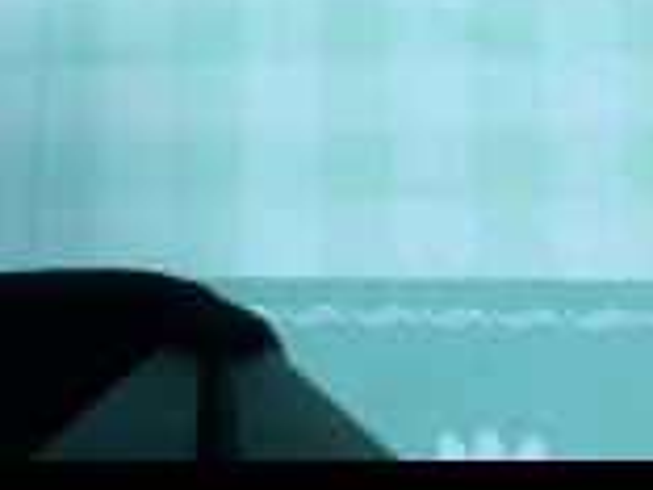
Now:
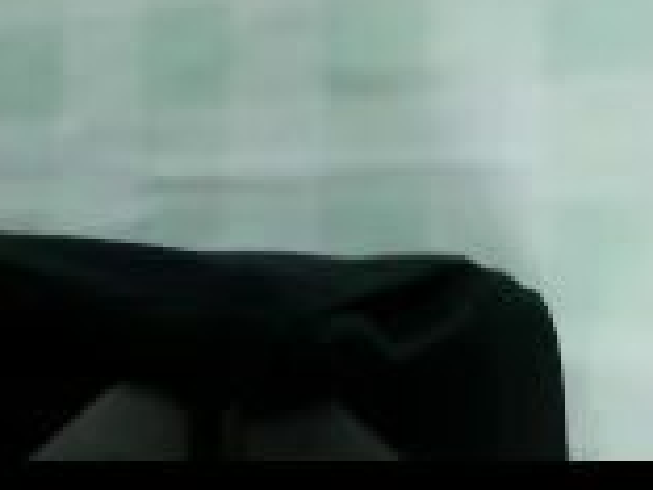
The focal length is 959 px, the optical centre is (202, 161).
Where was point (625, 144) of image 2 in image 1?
out of view
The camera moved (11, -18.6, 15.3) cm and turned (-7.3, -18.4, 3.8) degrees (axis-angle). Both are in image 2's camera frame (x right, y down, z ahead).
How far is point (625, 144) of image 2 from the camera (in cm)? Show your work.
Match in image 1: out of view, so can't triangulate
Depth by eye ~ 31.4 cm
